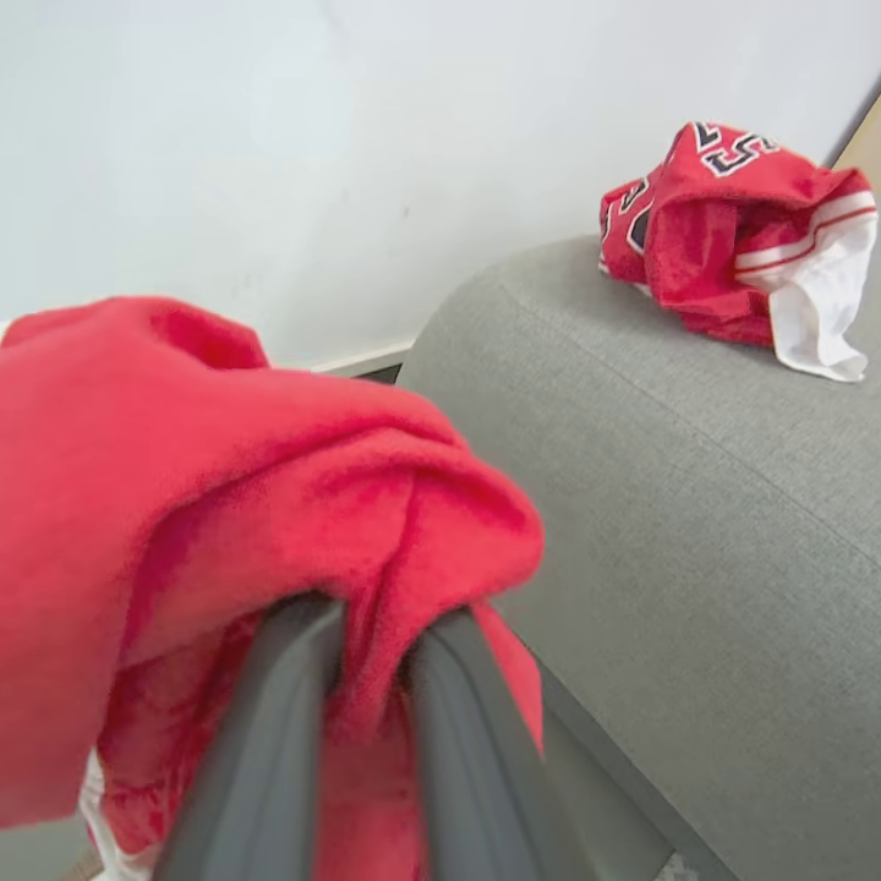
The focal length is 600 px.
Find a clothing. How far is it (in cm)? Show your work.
Pixel: (738, 230)
Edge pixels: (714, 336), (781, 149)
Span in the image = √((781 - 714)² + (336 - 149)²) = 199 px
Real span ≈ 11.5 cm
Depth = focal length × real span / span in the image = 600 × 11.5 / 199 = 34.7 cm
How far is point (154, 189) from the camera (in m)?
0.485
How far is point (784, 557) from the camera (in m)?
0.326
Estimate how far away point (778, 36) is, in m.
0.852
